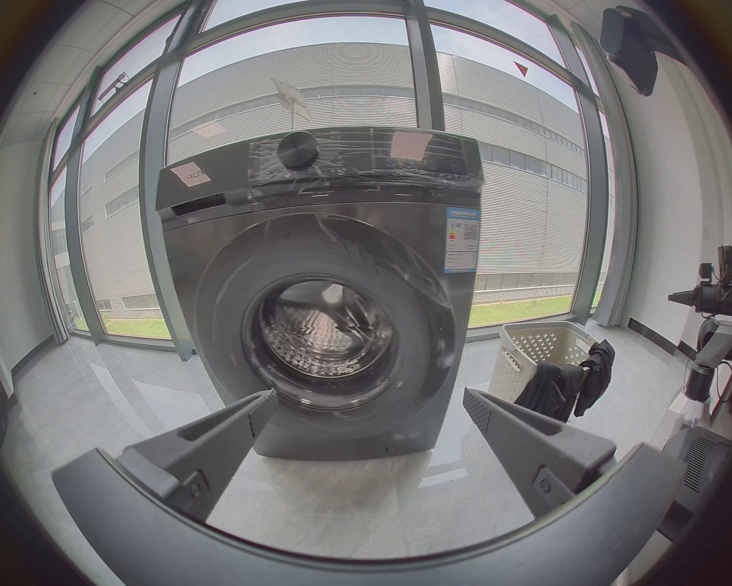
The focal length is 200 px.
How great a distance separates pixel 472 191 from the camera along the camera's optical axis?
27.7 cm

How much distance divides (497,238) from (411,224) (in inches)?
39.21

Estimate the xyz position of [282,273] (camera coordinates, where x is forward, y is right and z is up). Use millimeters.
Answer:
(285, -125, 29)

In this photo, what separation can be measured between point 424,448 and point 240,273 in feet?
2.280

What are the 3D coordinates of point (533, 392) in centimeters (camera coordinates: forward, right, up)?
(38.8, 44.4, -26.4)

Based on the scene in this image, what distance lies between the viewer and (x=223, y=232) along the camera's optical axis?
0.890 ft

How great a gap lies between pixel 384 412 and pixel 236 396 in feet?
1.073

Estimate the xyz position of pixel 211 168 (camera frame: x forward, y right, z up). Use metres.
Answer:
(0.234, -0.247, 0.200)

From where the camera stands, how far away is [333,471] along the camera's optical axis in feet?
1.580

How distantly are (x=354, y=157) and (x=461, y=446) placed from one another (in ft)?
2.764

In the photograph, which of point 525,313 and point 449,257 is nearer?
point 449,257

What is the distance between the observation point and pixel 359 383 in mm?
430

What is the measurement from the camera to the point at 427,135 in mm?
250

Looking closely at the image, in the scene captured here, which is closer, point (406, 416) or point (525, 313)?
point (406, 416)

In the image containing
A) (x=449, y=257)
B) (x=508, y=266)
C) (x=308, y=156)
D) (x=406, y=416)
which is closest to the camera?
(x=308, y=156)

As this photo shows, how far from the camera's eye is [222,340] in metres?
0.306

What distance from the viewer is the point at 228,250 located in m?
0.253

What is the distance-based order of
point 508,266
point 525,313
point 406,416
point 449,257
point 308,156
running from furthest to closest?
point 525,313 > point 508,266 > point 406,416 > point 449,257 > point 308,156

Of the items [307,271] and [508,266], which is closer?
[307,271]

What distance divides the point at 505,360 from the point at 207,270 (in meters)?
0.809

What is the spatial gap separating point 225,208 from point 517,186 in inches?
53.35

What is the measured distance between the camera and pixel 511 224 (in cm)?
95.8

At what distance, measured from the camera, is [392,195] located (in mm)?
272
